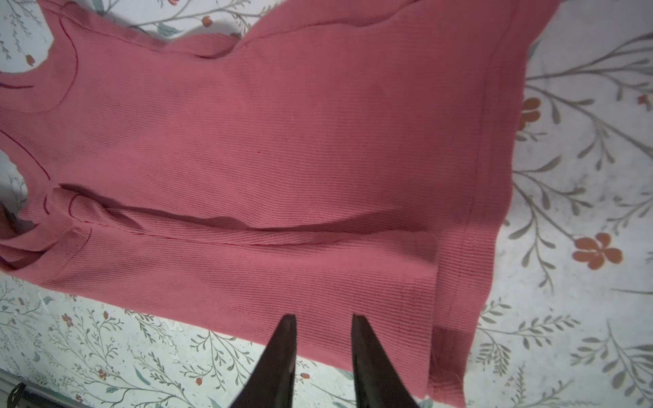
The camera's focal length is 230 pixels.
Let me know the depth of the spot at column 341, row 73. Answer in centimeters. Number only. 12.7
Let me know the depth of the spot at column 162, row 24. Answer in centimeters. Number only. 15.8
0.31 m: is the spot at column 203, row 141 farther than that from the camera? no
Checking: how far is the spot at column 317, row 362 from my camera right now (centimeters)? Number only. 18.2
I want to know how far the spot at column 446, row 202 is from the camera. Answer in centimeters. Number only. 12.8
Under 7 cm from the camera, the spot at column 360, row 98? no
